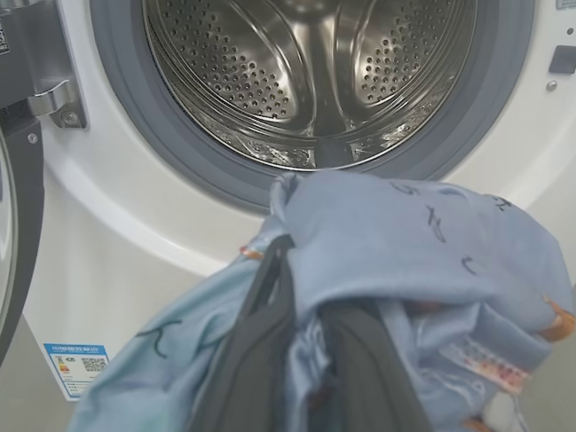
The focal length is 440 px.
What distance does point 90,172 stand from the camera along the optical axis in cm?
37.3

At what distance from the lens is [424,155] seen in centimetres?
37.4

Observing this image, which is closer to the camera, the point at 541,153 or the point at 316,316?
the point at 316,316

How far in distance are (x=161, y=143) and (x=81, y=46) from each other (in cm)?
9.1

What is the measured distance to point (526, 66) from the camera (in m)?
0.314

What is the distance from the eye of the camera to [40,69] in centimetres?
29.5

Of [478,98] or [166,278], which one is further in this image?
[166,278]

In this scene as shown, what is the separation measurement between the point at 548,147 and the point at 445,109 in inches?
3.67

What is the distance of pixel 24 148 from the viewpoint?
295mm

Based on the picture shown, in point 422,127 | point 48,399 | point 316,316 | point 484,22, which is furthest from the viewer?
point 48,399

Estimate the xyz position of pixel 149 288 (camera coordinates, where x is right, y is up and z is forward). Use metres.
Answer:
(-0.132, -0.068, 0.438)

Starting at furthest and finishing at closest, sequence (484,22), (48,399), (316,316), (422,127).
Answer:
(48,399), (422,127), (484,22), (316,316)

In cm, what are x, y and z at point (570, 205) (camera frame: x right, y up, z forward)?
(25.1, 0.8, 37.4)

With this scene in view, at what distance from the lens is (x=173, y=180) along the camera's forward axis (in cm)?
38.0

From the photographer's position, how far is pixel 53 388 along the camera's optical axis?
587mm

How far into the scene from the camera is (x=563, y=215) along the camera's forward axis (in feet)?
1.251

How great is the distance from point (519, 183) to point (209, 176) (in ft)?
0.889

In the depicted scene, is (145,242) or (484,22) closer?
(484,22)

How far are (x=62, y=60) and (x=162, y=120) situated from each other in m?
0.080

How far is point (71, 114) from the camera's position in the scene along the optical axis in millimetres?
337

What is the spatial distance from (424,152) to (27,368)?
573 millimetres

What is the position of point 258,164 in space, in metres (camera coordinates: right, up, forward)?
(-0.027, 0.047, 0.403)

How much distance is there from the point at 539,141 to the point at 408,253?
0.333 metres
